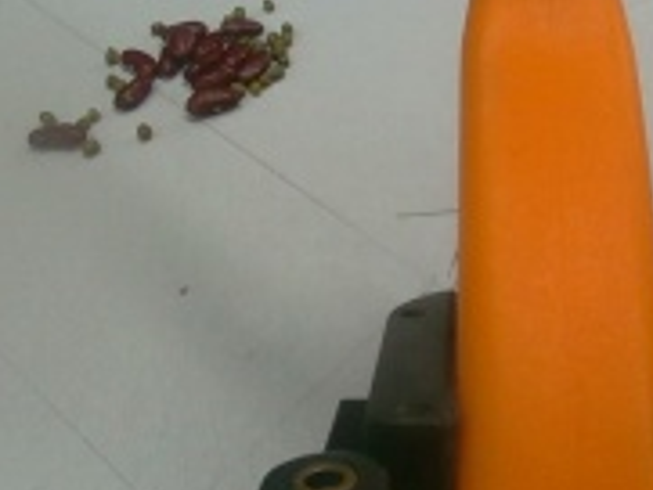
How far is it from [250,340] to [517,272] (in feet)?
0.454

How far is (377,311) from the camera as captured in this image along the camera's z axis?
21.6 cm

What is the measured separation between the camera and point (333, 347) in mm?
211

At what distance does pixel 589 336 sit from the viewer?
7.9 cm

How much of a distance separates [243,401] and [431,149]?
102 mm

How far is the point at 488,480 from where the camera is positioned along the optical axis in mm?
74

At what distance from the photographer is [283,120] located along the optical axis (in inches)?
10.58

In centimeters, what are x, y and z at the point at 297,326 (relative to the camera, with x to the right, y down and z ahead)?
(-0.7, 2.2, 21.7)

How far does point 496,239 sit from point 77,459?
0.147 metres

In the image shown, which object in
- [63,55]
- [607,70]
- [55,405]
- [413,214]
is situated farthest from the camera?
[63,55]

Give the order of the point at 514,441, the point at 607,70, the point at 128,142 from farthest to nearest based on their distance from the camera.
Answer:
1. the point at 128,142
2. the point at 607,70
3. the point at 514,441

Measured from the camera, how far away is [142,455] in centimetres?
19.8

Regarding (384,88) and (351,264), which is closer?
(351,264)

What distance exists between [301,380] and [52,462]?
0.062m

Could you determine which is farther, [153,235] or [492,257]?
[153,235]

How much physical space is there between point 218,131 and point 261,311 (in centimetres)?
7.5

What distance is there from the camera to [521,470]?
0.242ft

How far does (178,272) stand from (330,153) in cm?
6.1

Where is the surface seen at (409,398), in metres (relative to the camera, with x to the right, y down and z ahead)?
(0.009, 0.016, 0.080)

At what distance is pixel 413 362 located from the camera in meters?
0.088

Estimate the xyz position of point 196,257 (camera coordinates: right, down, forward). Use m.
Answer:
(-0.036, 0.004, 0.236)

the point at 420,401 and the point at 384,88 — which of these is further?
the point at 384,88

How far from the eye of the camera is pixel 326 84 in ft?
0.912
